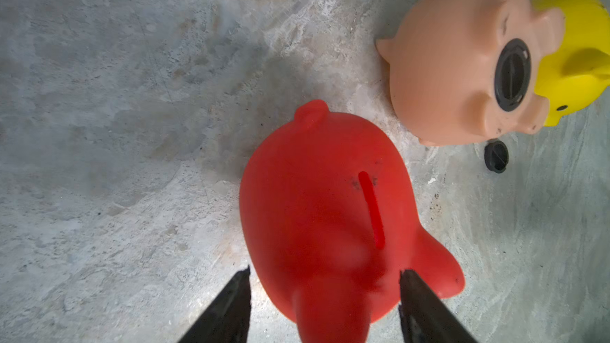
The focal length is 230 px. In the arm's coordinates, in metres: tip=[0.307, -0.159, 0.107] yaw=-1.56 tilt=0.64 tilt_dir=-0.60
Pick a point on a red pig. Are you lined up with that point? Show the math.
Red pig: pixel (321, 203)
Where the gripper would land if lowered vertically: (324, 278)
Gap right in the image ≈ 0.001 m
Gap up in the image ≈ 0.027 m
Image right, in the arm's axes = (cos(yaw), sin(yaw)) = (cos(-1.56), sin(-1.56)) = (0.011, -1.000)
Image up, in the arm's axes = (-sin(yaw), cos(yaw)) = (1.000, 0.011)
Move = gap right × image right + gap up × image up = 0.001 × (0.011, -1.000) + 0.027 × (1.000, 0.011) = (0.027, -0.001) m
Target = tip + move = (0.307, -0.159) + (0.027, -0.001) = (0.334, -0.160) m
Distance to move = √(0.027² + (-0.001)²) = 0.027 m
Lined up (within 0.02 m)? 0.027 ≥ 0.02, so no
